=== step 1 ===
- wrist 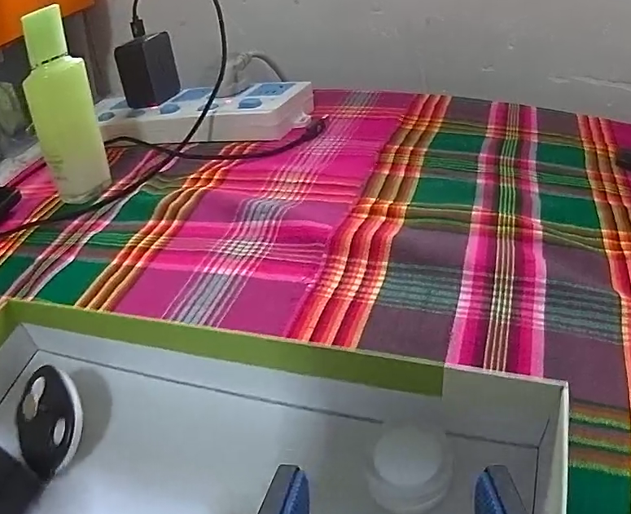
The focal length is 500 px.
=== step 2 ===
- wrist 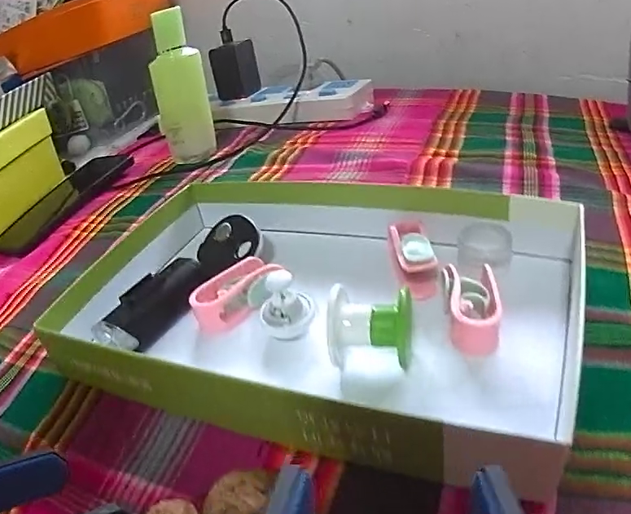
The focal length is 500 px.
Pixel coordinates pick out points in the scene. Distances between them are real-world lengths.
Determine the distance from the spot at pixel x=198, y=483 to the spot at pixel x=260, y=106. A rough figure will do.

About 43 cm.

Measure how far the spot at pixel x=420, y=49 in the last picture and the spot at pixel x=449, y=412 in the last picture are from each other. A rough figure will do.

About 56 cm.

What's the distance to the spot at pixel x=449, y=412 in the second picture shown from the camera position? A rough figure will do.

About 18 cm.

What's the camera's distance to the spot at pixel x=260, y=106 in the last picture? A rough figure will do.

About 53 cm.

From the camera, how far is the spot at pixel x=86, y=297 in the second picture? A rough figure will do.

About 25 cm.

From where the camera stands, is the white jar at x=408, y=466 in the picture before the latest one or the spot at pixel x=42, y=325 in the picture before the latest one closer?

The white jar at x=408, y=466 in the picture before the latest one.

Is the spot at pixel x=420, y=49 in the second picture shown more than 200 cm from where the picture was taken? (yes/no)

No.

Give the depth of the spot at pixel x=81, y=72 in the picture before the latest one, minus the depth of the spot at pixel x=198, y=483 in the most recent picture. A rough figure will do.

15 cm.

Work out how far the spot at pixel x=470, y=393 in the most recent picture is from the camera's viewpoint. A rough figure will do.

About 18 cm.

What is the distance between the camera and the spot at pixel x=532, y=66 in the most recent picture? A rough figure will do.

About 57 cm.

